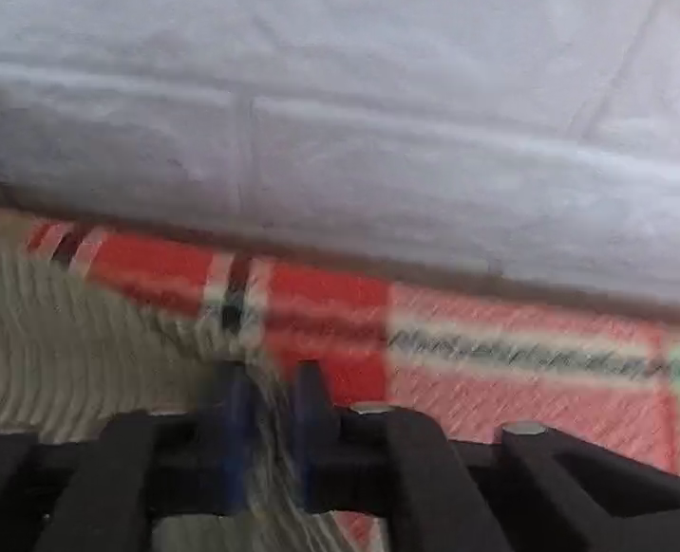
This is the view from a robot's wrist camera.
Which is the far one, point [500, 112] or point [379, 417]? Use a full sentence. Of the pair point [500, 112] and point [379, 417], the one farther out is point [500, 112].
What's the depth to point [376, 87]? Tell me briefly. Point [376, 87] sits 0.180 meters from the camera.
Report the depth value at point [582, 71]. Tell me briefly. By my estimate, point [582, 71] is 0.162 meters from the camera.
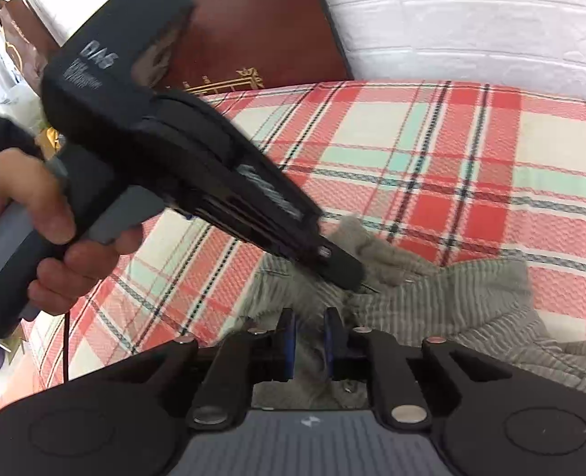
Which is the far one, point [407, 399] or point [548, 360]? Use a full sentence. Of the pair point [407, 399] and point [548, 360], the one farther out is point [548, 360].
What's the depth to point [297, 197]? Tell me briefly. Point [297, 197] sits 0.137 meters from the camera.
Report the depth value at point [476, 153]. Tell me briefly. By my estimate, point [476, 153] is 0.279 meters from the camera.
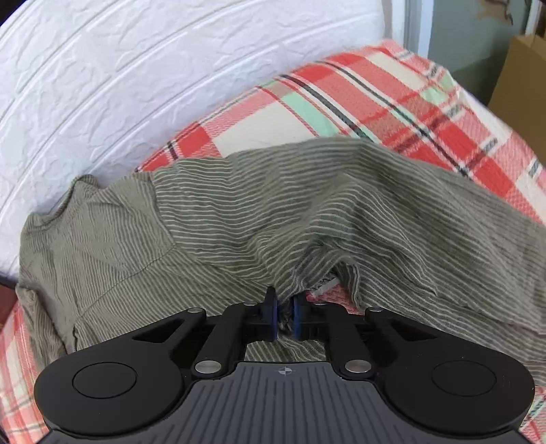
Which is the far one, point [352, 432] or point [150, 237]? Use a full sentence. Of the pair point [352, 432] and point [150, 237], the one farther out is point [150, 237].
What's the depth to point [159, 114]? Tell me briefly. Point [159, 114] sits 0.264 meters from the camera.
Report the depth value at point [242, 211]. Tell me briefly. By my estimate, point [242, 211] is 0.176 meters from the camera.
